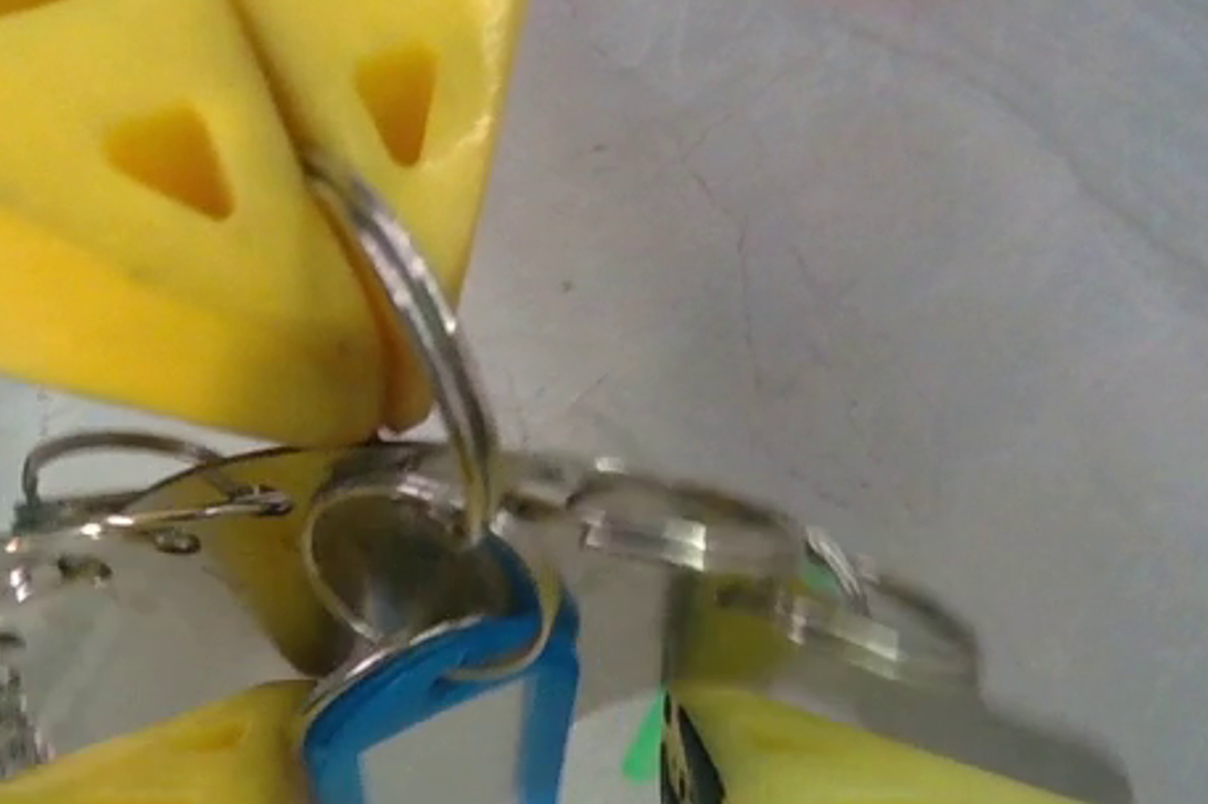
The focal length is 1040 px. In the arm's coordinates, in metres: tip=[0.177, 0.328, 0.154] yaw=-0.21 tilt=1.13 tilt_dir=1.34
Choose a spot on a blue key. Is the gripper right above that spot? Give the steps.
Blue key: pixel (440, 778)
Where the gripper would land: (496, 736)
Gap right in the picture ≈ -0.005 m
Gap up in the picture ≈ -0.004 m
Picture right, in the arm's axes = (cos(yaw), sin(yaw)) = (cos(-0.21), sin(-0.21)) = (0.978, -0.208)
Picture up, in the arm's axes = (-sin(yaw), cos(yaw)) = (0.208, 0.978)
Move = gap right × picture right + gap up × picture up = -0.005 × (0.978, -0.208) + (-0.004) × (0.208, 0.978) = (-0.006, -0.003) m
Target = tip + move = (0.177, 0.328) + (-0.006, -0.003) = (0.171, 0.325) m
Distance to move = √((-0.006)² + (-0.003)²) = 0.007 m
Lined up (within 0.02 m)? 0.007 < 0.02, so yes
